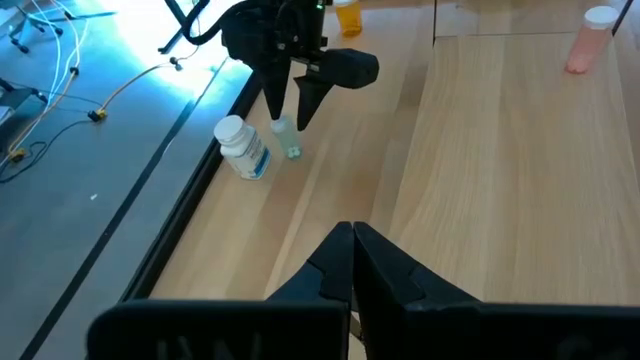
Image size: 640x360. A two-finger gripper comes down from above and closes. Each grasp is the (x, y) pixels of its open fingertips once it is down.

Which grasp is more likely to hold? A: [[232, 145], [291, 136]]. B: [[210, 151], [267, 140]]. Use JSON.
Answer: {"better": "B", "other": "finger_hits_object"}

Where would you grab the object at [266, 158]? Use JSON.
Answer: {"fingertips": [[215, 158], [263, 127]]}

